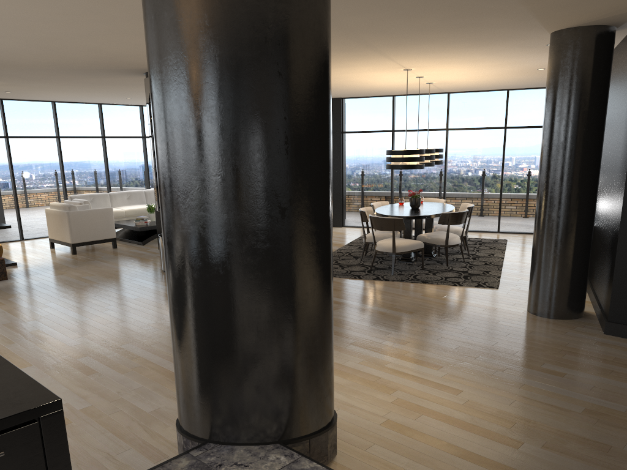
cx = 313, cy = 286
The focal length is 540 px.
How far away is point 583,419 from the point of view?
3.49m

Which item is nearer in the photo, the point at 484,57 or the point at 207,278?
the point at 207,278

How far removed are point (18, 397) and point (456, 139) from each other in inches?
413

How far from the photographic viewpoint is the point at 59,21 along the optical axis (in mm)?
4308

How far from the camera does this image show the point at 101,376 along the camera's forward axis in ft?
14.1

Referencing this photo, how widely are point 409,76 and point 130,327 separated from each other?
18.0 feet

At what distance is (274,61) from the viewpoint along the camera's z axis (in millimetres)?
2401

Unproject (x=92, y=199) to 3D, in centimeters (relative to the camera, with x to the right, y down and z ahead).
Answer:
(-474, -188, 1158)

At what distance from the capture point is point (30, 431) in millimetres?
1446

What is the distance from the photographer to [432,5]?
13.2ft

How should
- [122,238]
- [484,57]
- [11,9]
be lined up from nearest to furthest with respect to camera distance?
[11,9], [484,57], [122,238]

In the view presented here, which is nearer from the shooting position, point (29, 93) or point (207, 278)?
point (207, 278)

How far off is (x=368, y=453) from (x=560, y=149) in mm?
3621

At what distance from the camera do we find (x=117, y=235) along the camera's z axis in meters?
10.8

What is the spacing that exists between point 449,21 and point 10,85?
7051mm

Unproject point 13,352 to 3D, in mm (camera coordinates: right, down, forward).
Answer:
(-2684, 586, 4841)

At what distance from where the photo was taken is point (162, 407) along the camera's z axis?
3.75 meters

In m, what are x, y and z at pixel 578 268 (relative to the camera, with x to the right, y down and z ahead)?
(2.62, -0.18, 5.34)

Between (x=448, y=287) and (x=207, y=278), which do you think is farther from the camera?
(x=448, y=287)

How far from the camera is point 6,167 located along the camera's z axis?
34.8 feet

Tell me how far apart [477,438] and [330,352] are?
44.1 inches

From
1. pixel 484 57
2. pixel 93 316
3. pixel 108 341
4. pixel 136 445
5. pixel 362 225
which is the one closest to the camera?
pixel 136 445

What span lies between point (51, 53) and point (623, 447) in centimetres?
623
